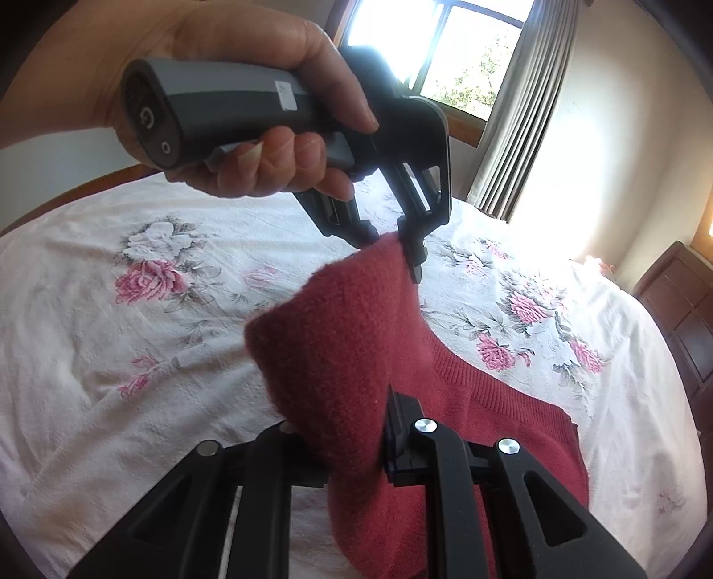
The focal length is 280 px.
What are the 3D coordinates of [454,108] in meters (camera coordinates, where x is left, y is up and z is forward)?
(-0.653, 1.308, 1.409)

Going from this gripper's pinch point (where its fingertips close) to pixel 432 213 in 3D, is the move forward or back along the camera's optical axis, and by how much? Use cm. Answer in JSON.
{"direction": "forward", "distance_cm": 4.5}

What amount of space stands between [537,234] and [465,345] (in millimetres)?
1504

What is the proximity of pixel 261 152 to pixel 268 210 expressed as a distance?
0.591 m

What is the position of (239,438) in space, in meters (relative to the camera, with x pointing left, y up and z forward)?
(0.110, -0.128, 0.219)

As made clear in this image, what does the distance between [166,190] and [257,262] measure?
16.16 inches

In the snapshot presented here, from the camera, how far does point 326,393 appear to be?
0.221ft

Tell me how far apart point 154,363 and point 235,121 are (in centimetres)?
28.3

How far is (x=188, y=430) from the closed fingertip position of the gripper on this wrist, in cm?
19.3

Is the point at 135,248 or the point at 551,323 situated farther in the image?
the point at 551,323

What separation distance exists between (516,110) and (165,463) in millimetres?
1856

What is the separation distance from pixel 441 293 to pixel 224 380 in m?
0.439

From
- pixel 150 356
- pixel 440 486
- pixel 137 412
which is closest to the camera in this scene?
pixel 440 486

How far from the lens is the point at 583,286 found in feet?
2.664

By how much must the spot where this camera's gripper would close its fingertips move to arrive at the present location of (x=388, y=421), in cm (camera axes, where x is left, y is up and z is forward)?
(-0.9, -0.2, -4.6)

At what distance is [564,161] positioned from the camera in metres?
1.147

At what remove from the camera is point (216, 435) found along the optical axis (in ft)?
0.695

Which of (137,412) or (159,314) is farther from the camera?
(159,314)

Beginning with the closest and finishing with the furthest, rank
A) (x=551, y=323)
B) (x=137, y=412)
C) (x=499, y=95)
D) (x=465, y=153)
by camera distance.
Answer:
(x=137, y=412)
(x=551, y=323)
(x=499, y=95)
(x=465, y=153)

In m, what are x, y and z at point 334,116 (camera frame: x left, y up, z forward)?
(0.011, 0.089, 0.108)

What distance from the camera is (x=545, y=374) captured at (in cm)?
40.4

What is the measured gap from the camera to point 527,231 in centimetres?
146.7

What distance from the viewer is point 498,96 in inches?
42.87

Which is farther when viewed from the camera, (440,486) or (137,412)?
(137,412)

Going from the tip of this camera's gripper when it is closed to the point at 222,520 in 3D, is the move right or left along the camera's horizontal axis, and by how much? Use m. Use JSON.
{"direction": "left", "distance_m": 0.037}

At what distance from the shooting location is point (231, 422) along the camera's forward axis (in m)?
0.228

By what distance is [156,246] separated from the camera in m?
0.378
